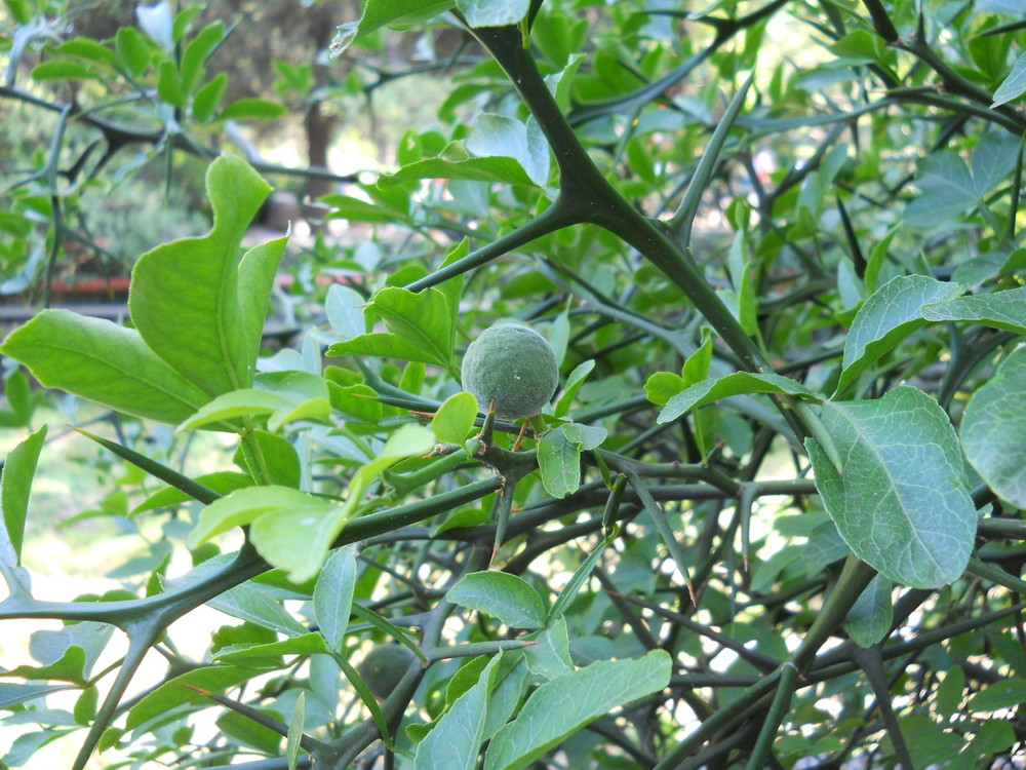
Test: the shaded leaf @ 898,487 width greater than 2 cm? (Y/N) Y
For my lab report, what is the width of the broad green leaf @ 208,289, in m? roughly 0.029 m
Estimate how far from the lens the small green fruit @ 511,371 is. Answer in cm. Its depth is about 31.6 cm.
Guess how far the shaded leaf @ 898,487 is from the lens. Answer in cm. 27.6 cm.
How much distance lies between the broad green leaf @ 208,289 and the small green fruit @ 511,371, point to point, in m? Somewhere around 0.088 m.
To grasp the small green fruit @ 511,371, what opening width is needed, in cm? Around 2.5 cm, I'd say.
